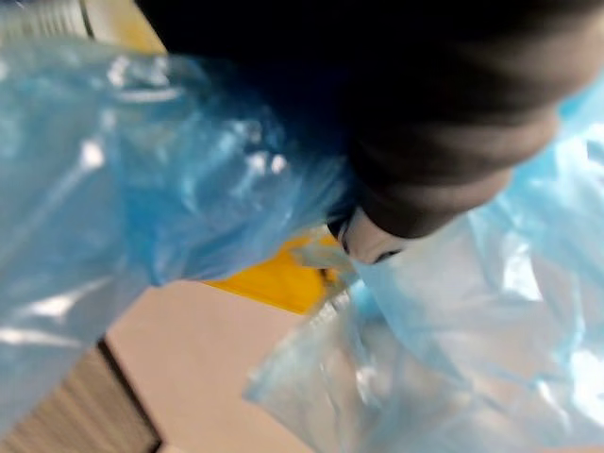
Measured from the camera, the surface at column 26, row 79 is 54 millimeters away.
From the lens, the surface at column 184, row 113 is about 60 millimeters away.
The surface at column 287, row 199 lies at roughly 71 millimeters from the camera.
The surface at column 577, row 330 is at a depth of 129 millimeters.
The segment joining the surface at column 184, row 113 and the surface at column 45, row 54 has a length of 28 millimeters.
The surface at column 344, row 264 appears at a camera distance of 163 millimeters.
